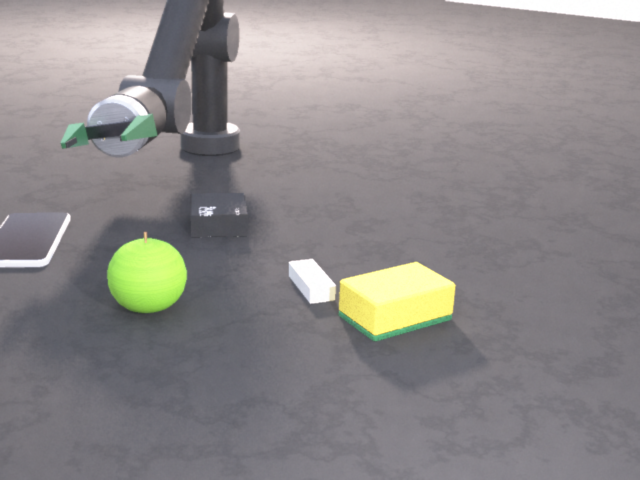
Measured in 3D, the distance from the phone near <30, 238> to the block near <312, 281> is 35.2 cm.
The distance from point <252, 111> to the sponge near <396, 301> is 94.0 cm.
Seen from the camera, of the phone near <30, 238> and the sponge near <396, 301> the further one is the phone.
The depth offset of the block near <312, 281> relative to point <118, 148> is -13.8 cm.
